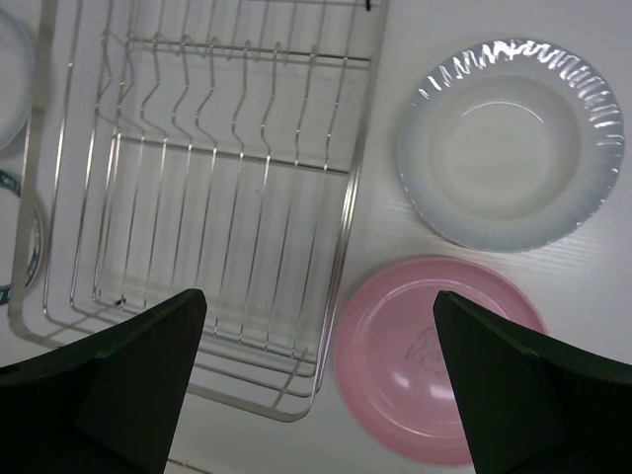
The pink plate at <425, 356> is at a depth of 384 millimeters.
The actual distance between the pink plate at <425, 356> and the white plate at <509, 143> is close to 222 millimeters.
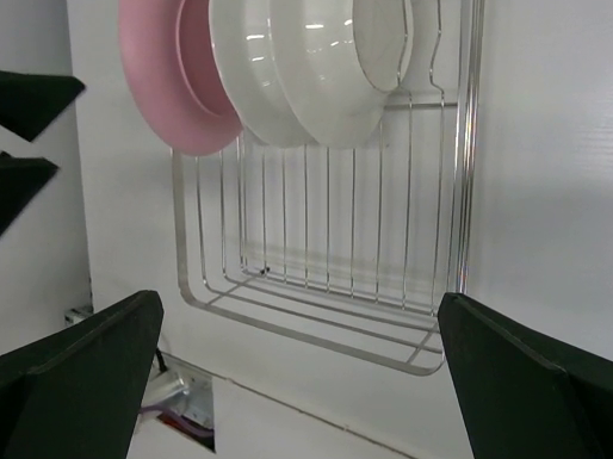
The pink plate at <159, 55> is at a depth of 357 millimeters.
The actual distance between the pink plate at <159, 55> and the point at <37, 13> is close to 659 millimeters.
